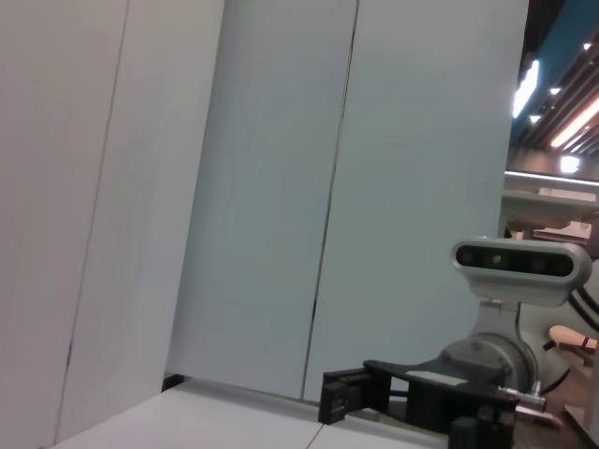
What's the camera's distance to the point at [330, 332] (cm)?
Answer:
Around 128.1 cm
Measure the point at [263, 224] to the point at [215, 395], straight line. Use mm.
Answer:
Around 423 mm
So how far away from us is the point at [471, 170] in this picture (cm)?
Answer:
Around 121.5 cm
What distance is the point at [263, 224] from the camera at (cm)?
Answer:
Around 132.7 cm
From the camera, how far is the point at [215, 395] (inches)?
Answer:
Around 53.4 in
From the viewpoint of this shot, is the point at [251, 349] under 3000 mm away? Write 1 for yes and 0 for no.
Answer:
1
